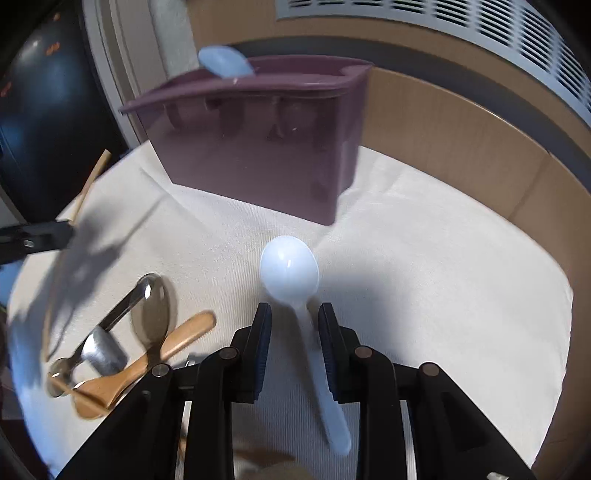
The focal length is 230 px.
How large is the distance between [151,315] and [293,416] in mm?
110

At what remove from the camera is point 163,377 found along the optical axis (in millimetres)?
61

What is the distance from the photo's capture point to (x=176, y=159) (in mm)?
176

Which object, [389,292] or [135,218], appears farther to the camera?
[135,218]

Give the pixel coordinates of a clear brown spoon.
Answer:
[153,310]

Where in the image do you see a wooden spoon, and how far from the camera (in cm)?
[177,341], 11.8 cm

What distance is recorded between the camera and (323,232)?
16.2 cm

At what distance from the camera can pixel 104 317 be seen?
128 mm

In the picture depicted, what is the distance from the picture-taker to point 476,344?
0.340 feet

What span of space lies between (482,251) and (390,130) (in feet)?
0.487

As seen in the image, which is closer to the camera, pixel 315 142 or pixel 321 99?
pixel 321 99

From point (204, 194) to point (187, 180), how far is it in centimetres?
2.6

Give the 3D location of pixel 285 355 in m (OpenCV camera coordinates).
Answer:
(-0.005, 0.057, 0.116)

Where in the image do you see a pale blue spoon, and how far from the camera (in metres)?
[225,66], 0.122 metres

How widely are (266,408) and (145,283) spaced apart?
4.73 inches

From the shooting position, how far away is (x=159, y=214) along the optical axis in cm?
18.9

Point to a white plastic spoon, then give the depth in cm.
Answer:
(290, 271), 14.2 cm

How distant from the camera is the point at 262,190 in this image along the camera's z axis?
0.537 feet

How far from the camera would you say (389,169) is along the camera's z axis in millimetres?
202

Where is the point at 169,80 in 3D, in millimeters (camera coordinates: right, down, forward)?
(-122, -166, 150)
